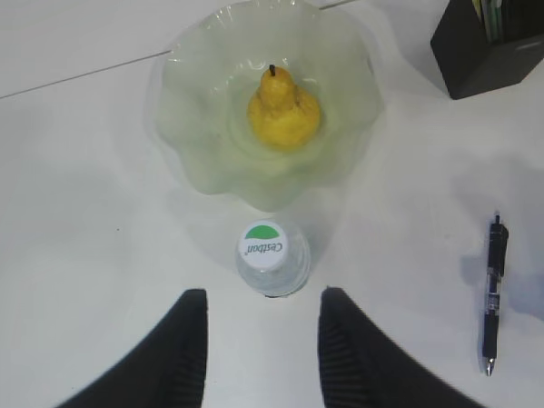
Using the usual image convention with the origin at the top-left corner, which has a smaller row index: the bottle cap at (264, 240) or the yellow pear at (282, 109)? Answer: The yellow pear
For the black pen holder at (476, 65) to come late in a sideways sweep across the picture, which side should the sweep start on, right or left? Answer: Left
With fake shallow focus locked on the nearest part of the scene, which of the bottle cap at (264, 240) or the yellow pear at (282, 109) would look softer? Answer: The yellow pear
